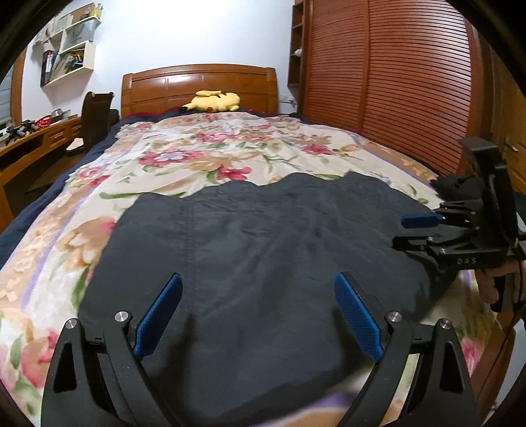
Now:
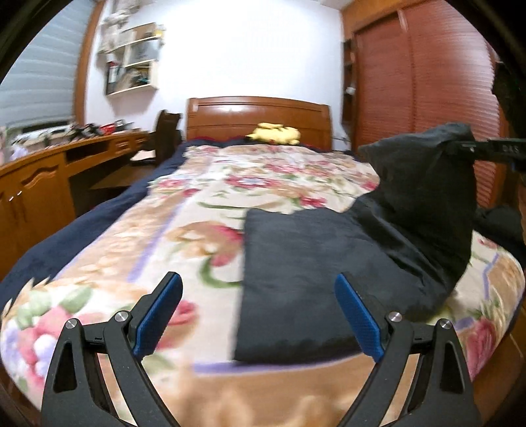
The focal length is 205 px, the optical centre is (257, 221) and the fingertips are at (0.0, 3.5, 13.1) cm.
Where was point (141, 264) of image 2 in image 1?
[32, 285]
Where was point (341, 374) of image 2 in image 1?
out of view
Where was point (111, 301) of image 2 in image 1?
[10, 332]
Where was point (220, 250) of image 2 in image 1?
[95, 258]
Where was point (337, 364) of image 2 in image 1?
out of view
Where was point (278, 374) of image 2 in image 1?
out of view
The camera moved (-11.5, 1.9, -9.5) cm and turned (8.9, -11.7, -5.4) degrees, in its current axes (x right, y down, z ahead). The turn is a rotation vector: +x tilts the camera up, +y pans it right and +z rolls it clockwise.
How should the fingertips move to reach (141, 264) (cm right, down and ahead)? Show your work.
In image 1: (32, 285)
Lens distortion: too large to triangulate
Estimated depth ≈ 28.1 cm
Right of the camera ≈ -18.3 cm
Down from the camera ≈ 6.8 cm
From the fingertips = (right, down, depth) - fingertips = (-18.3, 6.8, 28.1) - (0.0, 3.5, 13.1) = (-18.3, 3.3, 15.0) cm
Between the fingers? no
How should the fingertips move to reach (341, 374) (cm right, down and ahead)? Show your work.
In image 1: out of view, so can't triangulate
Estimated depth ≈ 13.8 cm
Right of the camera ≈ 7.8 cm
Down from the camera ≈ 14.2 cm
From the fingertips = (right, down, depth) - fingertips = (7.8, 14.2, 13.8) - (0.0, 3.5, 13.1) = (7.8, 10.7, 0.7) cm
Between the fingers? no
